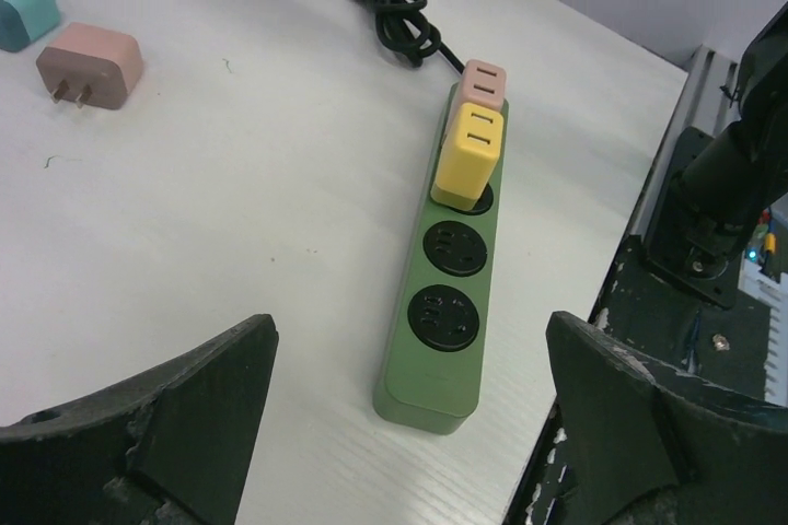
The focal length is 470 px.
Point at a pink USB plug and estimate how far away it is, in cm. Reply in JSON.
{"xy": [90, 65], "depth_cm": 27.5}
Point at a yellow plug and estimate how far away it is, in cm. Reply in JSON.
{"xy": [470, 155], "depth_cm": 24.2}
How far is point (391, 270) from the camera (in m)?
0.280
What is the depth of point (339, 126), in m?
0.336
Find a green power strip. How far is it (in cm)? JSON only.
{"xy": [428, 388], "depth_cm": 21.4}
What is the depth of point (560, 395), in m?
0.136
